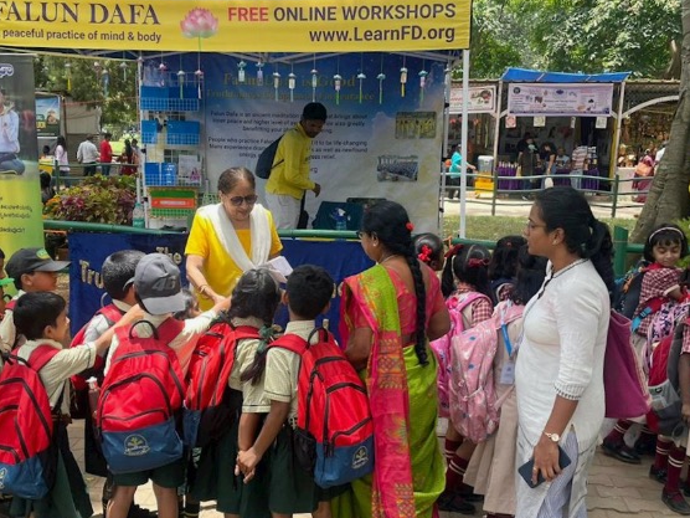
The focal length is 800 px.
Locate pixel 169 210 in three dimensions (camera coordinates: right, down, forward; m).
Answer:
(-1.79, -0.49, 8.04)

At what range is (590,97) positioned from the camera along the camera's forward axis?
1851cm

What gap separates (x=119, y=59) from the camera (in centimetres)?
929

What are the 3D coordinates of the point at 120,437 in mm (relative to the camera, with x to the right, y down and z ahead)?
(-869, 693, 3016)

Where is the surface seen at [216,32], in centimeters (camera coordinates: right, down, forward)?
(-102, -178, 631)

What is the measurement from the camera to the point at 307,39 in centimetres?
634

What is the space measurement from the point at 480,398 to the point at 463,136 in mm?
3410

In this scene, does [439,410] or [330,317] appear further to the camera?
[330,317]

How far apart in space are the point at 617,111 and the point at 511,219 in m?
7.07

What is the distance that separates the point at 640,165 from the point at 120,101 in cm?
1529

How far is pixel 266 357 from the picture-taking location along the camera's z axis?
119 inches

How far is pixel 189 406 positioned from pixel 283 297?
59 centimetres

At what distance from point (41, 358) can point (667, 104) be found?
2379cm

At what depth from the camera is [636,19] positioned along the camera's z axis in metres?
22.4

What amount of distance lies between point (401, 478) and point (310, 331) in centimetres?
70

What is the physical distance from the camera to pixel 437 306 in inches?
128

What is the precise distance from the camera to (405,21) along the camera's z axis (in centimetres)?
622

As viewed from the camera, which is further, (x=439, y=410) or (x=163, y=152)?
(x=163, y=152)

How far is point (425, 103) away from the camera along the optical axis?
836 cm

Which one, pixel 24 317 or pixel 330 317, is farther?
pixel 330 317

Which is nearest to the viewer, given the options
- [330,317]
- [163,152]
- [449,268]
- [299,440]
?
[299,440]

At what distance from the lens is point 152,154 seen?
8.23m

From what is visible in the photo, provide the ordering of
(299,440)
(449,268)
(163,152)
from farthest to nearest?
1. (163,152)
2. (449,268)
3. (299,440)
